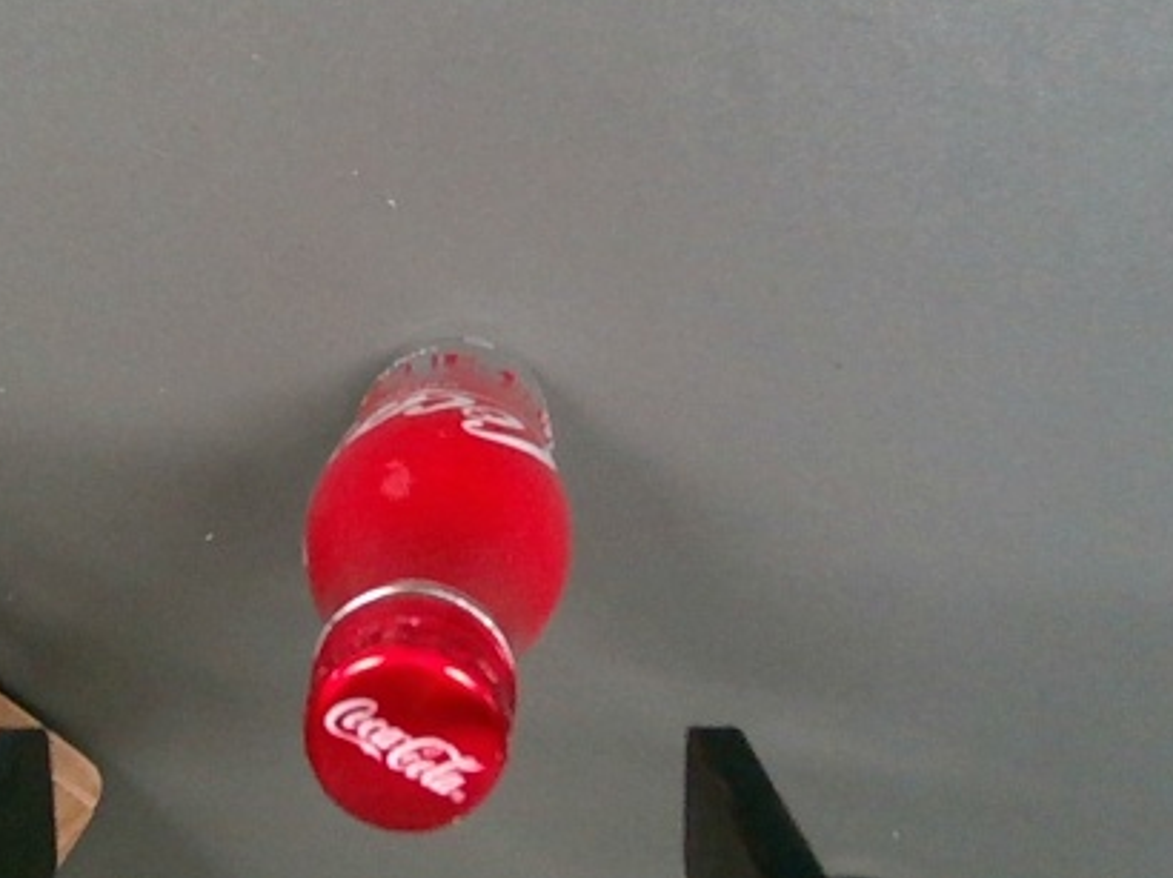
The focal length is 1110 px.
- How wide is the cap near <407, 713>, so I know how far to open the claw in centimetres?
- about 2.6 cm
